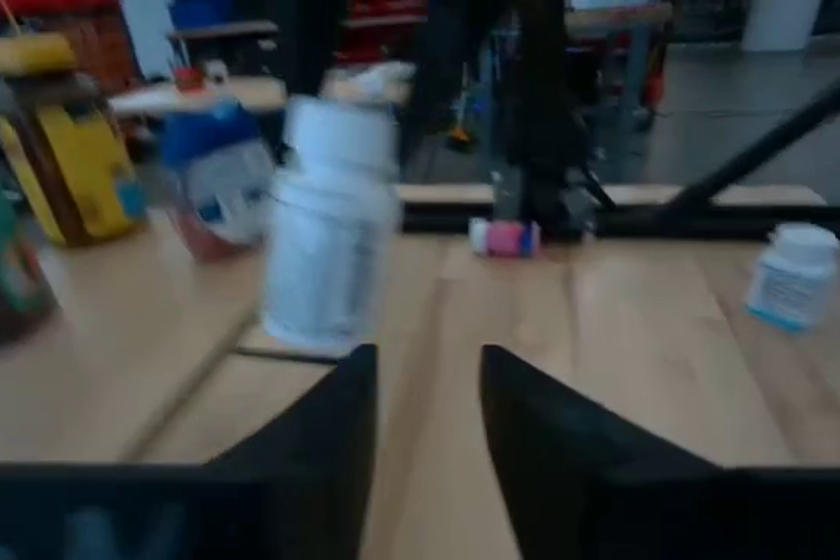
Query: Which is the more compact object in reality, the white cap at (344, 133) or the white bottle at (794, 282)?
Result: the white cap
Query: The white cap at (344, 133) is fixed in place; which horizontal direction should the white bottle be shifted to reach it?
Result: left
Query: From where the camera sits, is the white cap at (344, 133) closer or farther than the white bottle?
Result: closer
